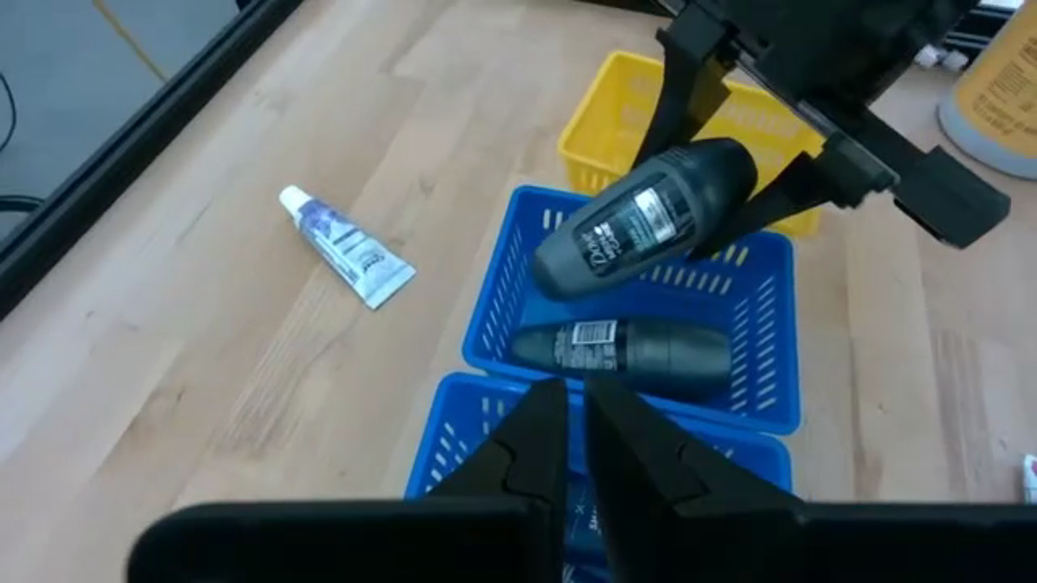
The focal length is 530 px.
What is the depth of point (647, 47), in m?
0.456
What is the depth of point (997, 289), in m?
0.330
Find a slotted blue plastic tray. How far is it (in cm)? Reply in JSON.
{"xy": [729, 292], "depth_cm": 30.3}
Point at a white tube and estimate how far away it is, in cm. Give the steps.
Location: (373, 269)
Edges: (322, 257), (356, 226)
Span in pixels = √((356 - 322)² + (257 - 226)²) = 46 px
Real span ≈ 2.8 cm
Depth = focal length × real span / span in pixels = 530 × 2.8 / 46 = 32.3 cm
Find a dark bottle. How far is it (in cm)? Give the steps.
Location: (657, 212)
Edges: (534, 271), (753, 162)
Span in pixels = √((753 - 534)² + (271 - 162)²) = 245 px
Real span ≈ 11.4 cm
Depth = focal length × real span / span in pixels = 530 × 11.4 / 245 = 24.7 cm
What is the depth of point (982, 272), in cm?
33.6
